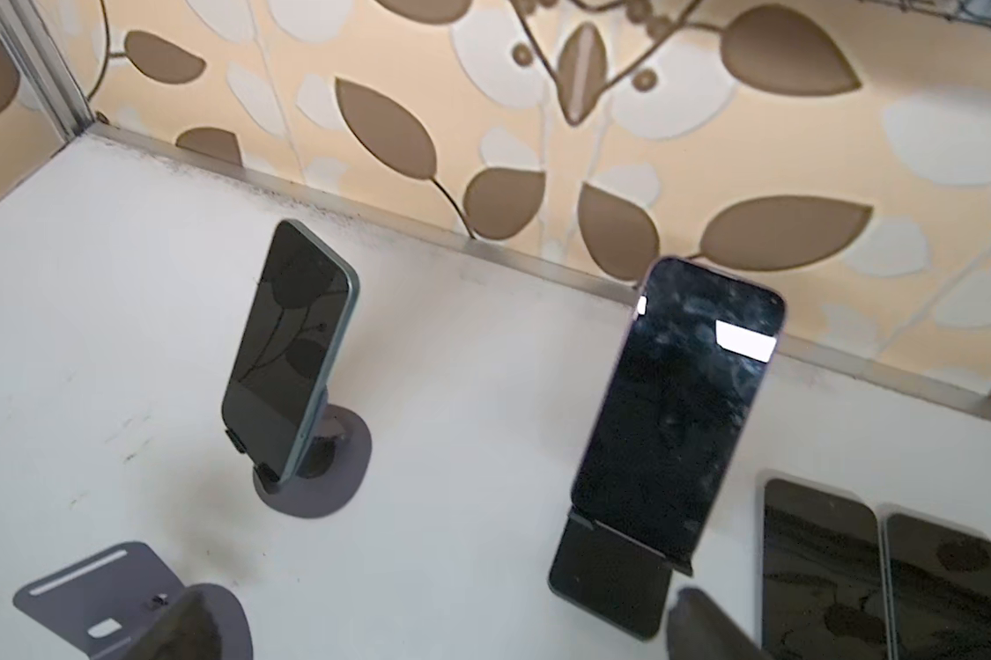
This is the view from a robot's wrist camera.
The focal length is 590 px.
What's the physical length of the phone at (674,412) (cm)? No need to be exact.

14 cm

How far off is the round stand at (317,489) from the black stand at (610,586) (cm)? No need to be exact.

20 cm

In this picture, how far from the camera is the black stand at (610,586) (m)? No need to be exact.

0.37 m

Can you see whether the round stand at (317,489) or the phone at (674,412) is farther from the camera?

the round stand

